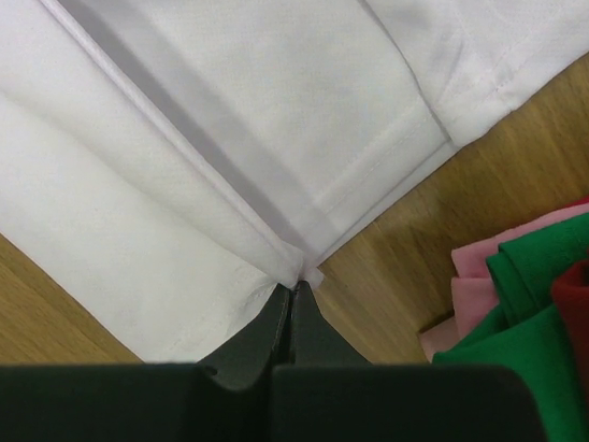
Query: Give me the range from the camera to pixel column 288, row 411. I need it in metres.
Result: 0.032 m
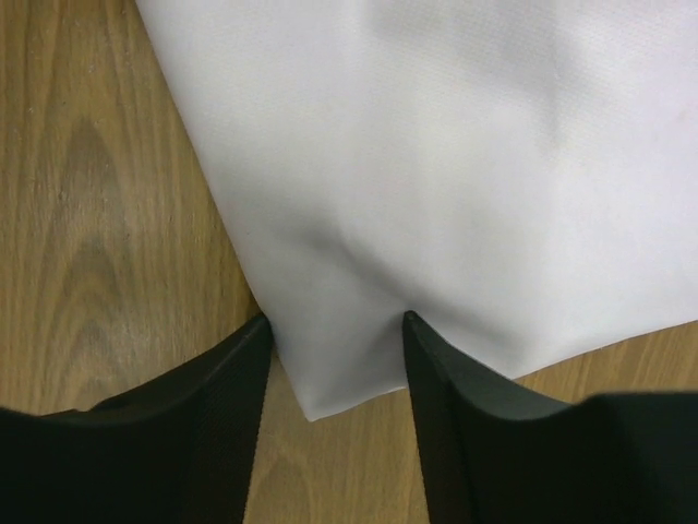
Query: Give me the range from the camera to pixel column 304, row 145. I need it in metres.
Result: 0.131 m
